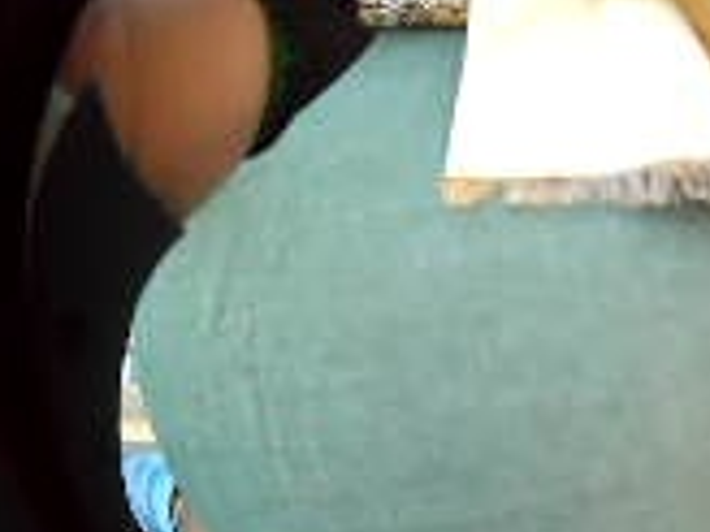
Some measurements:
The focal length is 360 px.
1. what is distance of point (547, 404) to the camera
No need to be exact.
The depth is 5 inches.
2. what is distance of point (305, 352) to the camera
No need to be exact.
The depth is 8 inches.
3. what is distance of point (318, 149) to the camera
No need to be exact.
The depth is 9 inches.
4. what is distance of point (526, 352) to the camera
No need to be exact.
The depth is 6 inches.
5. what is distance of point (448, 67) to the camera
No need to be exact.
The depth is 9 inches.
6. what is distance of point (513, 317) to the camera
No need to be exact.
The depth is 6 inches.
